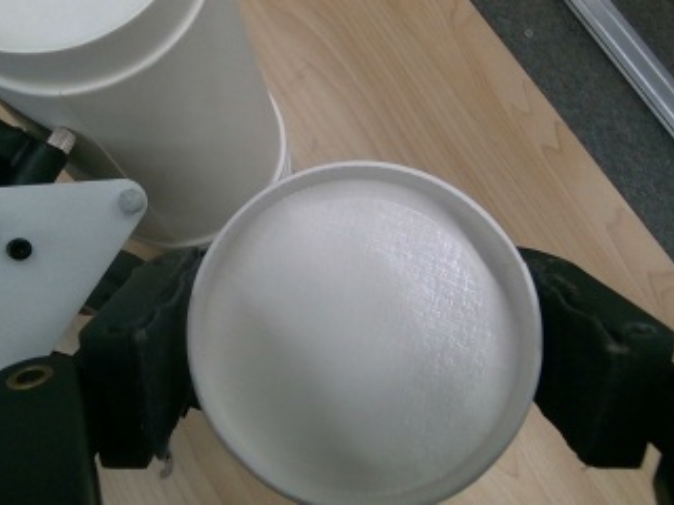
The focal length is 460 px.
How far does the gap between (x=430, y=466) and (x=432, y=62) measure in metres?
0.35

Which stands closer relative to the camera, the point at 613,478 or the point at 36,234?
the point at 36,234

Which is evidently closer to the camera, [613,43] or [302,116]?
[302,116]

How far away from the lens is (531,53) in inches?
44.06

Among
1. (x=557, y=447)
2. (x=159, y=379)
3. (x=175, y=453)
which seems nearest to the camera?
(x=159, y=379)

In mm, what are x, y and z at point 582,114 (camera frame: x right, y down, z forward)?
(577, -325, 1103)

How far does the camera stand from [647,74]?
1124 mm

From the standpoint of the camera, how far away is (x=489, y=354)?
0.08 meters

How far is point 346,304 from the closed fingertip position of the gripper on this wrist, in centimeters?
3.2

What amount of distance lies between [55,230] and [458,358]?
0.08m

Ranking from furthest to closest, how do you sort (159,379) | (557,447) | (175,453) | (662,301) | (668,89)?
(668,89) > (662,301) > (557,447) > (175,453) > (159,379)

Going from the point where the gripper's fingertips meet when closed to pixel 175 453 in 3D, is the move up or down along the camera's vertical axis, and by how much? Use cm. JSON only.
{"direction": "down", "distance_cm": 12.7}

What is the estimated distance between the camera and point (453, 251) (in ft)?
0.27

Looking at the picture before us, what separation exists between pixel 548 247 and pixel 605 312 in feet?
0.95

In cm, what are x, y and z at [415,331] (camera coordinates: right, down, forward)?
(1.4, 1.4, 8.0)

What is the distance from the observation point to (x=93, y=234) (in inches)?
3.46

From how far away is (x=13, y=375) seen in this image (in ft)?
0.20

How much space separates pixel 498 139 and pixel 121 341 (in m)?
0.34

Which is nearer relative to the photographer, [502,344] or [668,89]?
[502,344]

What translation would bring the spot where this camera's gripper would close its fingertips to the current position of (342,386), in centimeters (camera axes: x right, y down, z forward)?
(-0.2, 1.4, -3.4)

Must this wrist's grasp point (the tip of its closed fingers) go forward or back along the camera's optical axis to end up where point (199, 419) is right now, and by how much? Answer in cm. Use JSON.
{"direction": "forward", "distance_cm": 19.2}

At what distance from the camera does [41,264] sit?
0.08 metres

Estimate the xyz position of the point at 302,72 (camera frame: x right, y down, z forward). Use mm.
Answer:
(-27, -140, 354)

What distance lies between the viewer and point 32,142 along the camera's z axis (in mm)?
97

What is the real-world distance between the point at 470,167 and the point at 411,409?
0.30 metres

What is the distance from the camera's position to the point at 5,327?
78 millimetres
